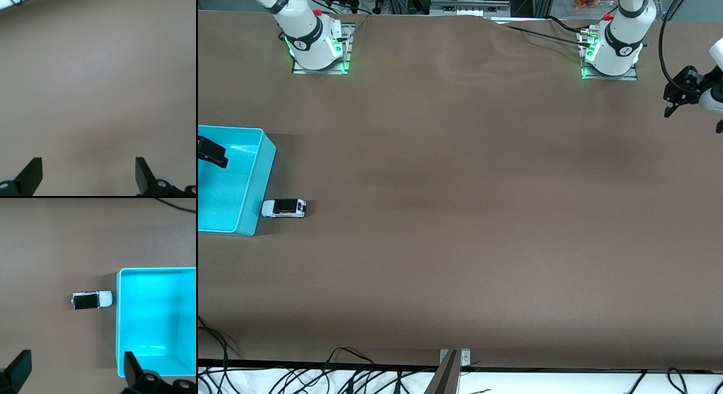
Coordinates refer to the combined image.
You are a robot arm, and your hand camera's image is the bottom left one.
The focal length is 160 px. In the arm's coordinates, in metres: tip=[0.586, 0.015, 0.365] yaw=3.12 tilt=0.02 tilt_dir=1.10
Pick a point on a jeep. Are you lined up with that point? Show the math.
Jeep: pixel (91, 300)
Where the gripper would land: (86, 301)
Offset right in the image ~ 0.017 m
Offset up in the image ~ 0.000 m
Image right, in the arm's axes = (cos(yaw), sin(yaw)) = (cos(3.12), sin(3.12)) = (-1.000, 0.022)
Image up, in the arm's axes = (-sin(yaw), cos(yaw)) = (-0.022, -1.000)
Move = offset right * image right + offset up * image up = 0.017 * (-1.000, 0.022) + 0.000 * (-0.022, -1.000) = (-0.017, 0.000) m
Goal = tip + move = (0.586, 0.015) + (-0.017, 0.000) = (0.569, 0.015) m
Length of the move = sqrt((-0.017)**2 + 0.000**2) = 0.017 m
Lined up (within 0.02 m)? 0.017 < 0.02, so yes
